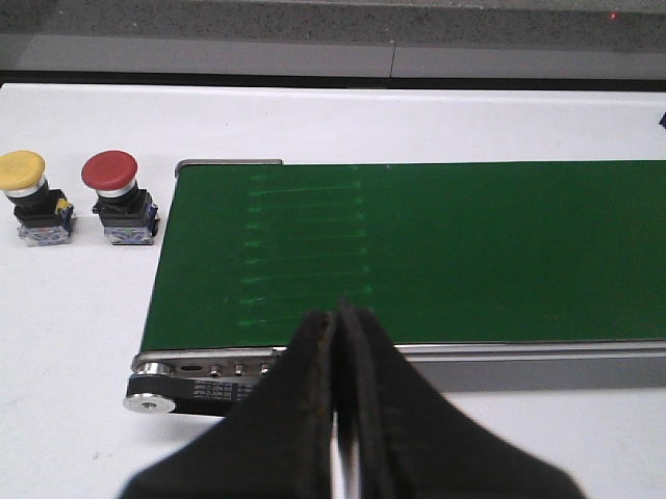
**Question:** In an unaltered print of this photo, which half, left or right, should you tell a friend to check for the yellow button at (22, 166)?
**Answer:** left

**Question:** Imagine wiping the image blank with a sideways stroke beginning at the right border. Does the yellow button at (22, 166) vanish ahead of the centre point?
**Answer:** no

